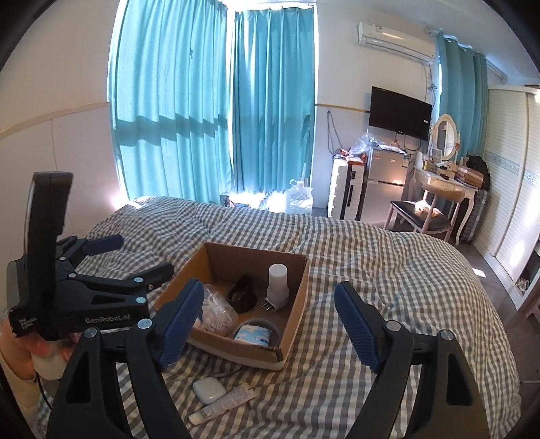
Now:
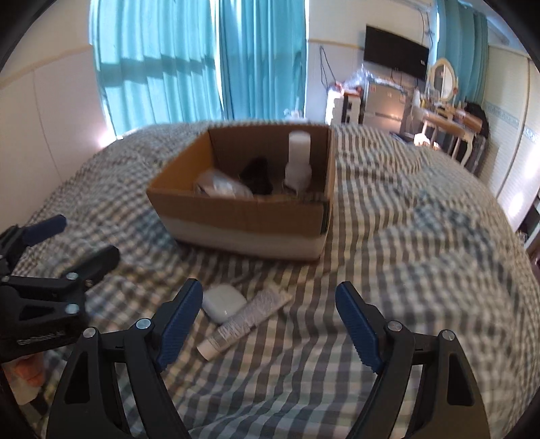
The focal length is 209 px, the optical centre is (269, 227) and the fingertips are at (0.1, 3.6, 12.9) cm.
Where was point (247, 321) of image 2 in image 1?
[223, 406]
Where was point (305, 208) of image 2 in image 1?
[264, 352]
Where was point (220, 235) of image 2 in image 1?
[209, 348]
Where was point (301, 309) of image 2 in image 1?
[261, 404]
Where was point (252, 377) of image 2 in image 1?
out of view
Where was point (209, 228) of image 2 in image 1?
[201, 342]
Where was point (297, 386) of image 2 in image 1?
out of view
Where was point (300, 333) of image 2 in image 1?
[258, 419]
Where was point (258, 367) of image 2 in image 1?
[228, 435]
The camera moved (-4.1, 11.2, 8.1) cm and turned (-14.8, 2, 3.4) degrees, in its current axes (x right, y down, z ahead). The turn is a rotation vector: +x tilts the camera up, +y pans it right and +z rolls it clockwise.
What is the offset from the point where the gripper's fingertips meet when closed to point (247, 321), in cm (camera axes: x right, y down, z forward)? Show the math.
Same point in image 1: (223, 406)
Lens distortion: too large to triangulate
Depth by eye ≈ 20.4 cm
Right of the camera ≈ -2.4 cm
Down from the camera ≈ 10.0 cm
From the fingertips = (right, down, depth) - fingertips = (-2.4, 10.0, 20.4) - (0.1, 3.6, 12.9) = (-2.5, 6.4, 7.5) cm
Would the fingertips close on that exact spot? no
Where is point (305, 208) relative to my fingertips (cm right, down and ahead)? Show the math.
Same point in image 1: (264, 352)
Lens distortion: too large to triangulate
Depth by eye ≈ 18.1 cm
Right of the camera = (x - centre x) * depth / focal length = (305 - 269) * 18.1 / 209 = 3.1 cm
Down from the camera = (y - centre y) * depth / focal length = (208 - 227) * 18.1 / 209 = -1.6 cm
From the fingertips = (right, down, depth) - fingertips = (3.1, -1.6, 18.1) - (0.1, 3.6, 12.9) = (3.0, -5.2, 5.2) cm
Would the fingertips close on that exact spot? no
